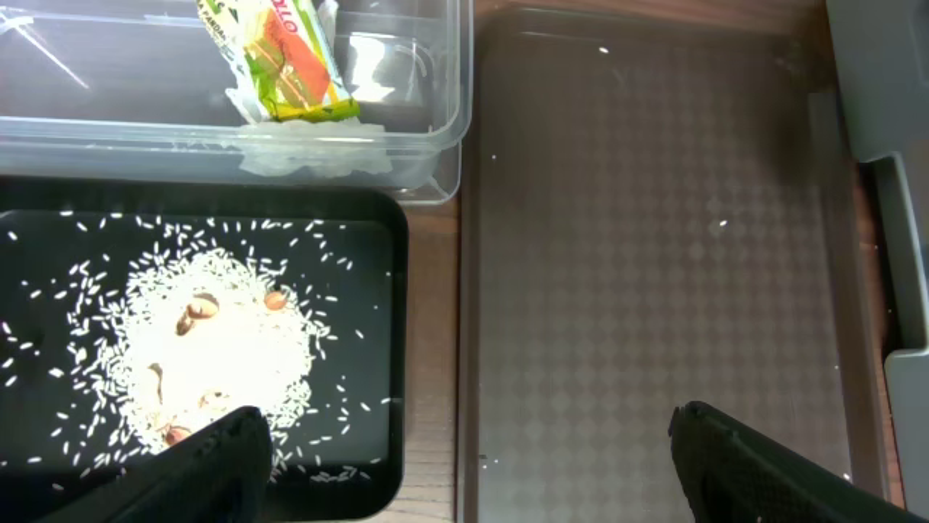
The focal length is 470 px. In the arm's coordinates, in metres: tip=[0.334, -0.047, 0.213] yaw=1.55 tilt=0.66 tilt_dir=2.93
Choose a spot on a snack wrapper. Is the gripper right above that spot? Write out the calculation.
Snack wrapper: pixel (266, 31)
Spot straight below the gripper: (416, 376)
Gap right in the image ≈ -0.090 m
Gap up in the image ≈ 0.182 m
Image right, in the arm's axes = (cos(yaw), sin(yaw)) = (cos(1.55), sin(1.55)) = (0.021, 1.000)
Image up, in the arm's axes = (-sin(yaw), cos(yaw)) = (-1.000, 0.021)
Move = gap right · image right + gap up · image up = -0.090 · (0.021, 1.000) + 0.182 · (-1.000, 0.021) = (-0.184, -0.086) m
Target = tip + move = (0.334, -0.047) + (-0.184, -0.086) = (0.150, -0.133) m
Length of the move = √((-0.184)² + (-0.086)²) = 0.203 m
Lined up (within 0.02 m)? 0.203 ≥ 0.02, so no
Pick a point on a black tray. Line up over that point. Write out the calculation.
Black tray: pixel (52, 244)
Spot straight below the gripper: (416, 376)
Gap right in the image ≈ -0.231 m
Gap up in the image ≈ 0.078 m
Image right, in the arm's axes = (cos(yaw), sin(yaw)) = (cos(1.55), sin(1.55)) = (0.021, 1.000)
Image up, in the arm's axes = (-sin(yaw), cos(yaw)) = (-1.000, 0.021)
Move = gap right · image right + gap up · image up = -0.231 · (0.021, 1.000) + 0.078 · (-1.000, 0.021) = (-0.083, -0.229) m
Target = tip + move = (0.334, -0.047) + (-0.083, -0.229) = (0.251, -0.276) m
Length of the move = √((-0.083)² + (-0.229)²) = 0.244 m
Lined up already (within 0.02 m)? 0.244 ≥ 0.02, so no
